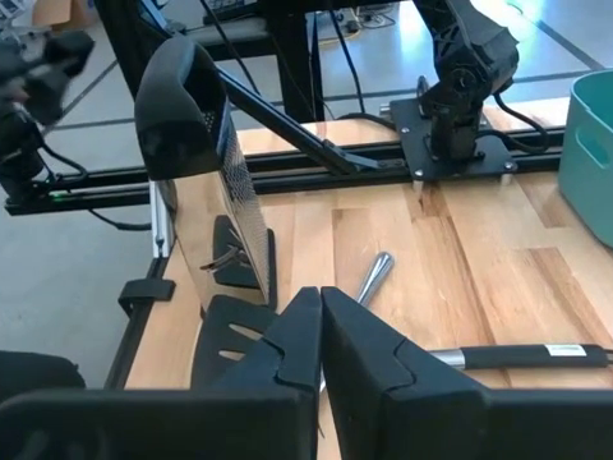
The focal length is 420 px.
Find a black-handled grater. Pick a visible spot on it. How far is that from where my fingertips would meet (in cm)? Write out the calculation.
Where the fingertips would meet: pixel (324, 302), depth ≈ 10.9 cm
Black-handled grater: pixel (187, 133), depth ≈ 28.4 cm
Forward = object depth − fingertip depth = 28.4 − 10.9 = 17.5 cm
Right of the fingertips ≈ -7.7 cm
Down from the fingertips ≈ -8.6 cm
Distance = √(forward² + right² + down²) = √(17.5² + (-7.7)² + (-8.6)²) = 21.0 cm
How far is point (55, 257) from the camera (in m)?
1.824
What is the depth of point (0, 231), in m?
2.028
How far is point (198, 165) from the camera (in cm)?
30.0
